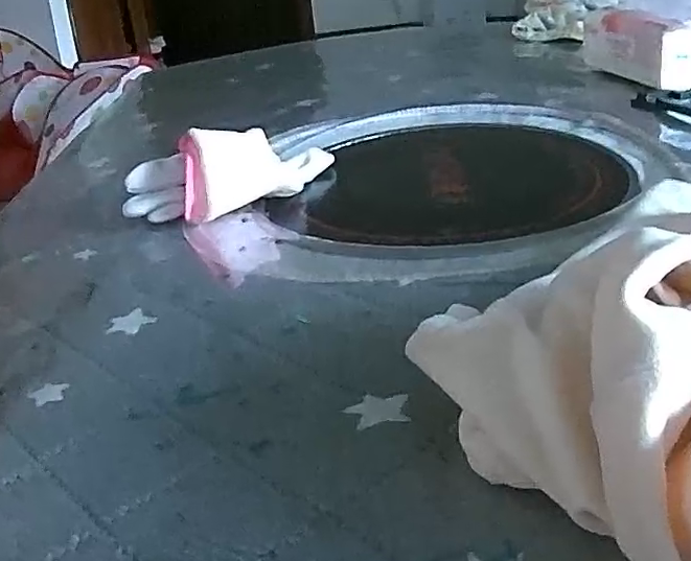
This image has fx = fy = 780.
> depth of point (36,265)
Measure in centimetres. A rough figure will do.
46 centimetres
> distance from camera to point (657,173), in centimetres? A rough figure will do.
46 centimetres
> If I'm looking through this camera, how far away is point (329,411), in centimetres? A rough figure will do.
28 centimetres
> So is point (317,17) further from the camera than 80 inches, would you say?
yes
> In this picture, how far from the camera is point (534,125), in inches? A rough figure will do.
23 inches
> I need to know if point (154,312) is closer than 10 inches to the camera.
no
